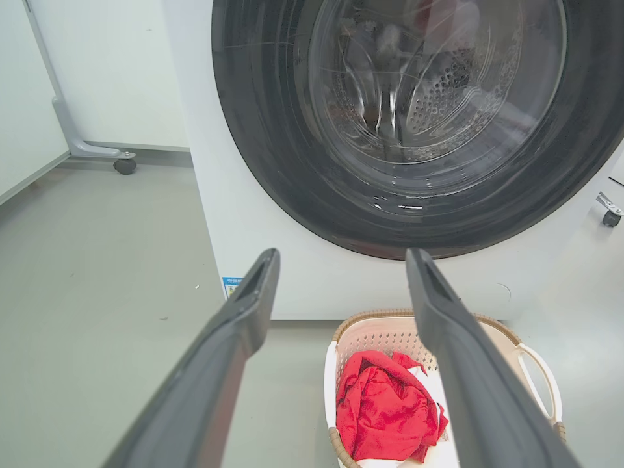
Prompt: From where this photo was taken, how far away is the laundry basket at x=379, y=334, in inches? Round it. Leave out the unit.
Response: 20

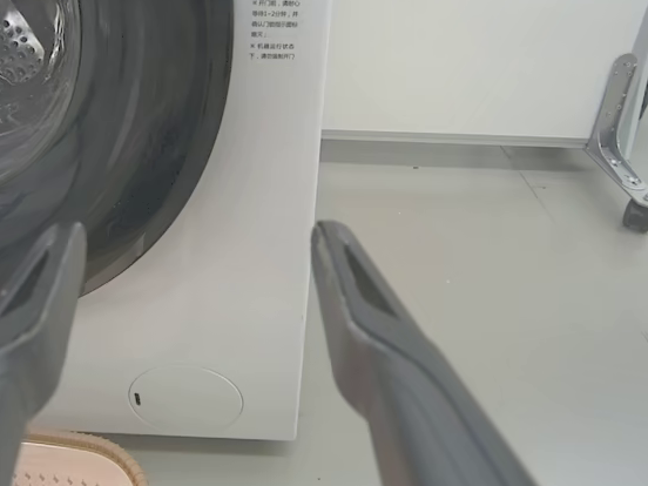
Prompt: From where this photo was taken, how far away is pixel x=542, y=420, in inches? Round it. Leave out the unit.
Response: 27

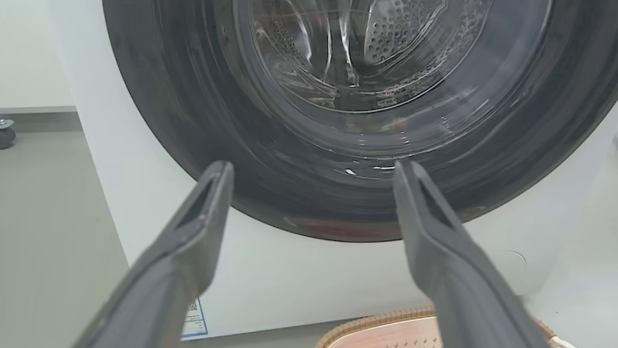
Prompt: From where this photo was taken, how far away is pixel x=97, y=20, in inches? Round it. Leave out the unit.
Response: 13

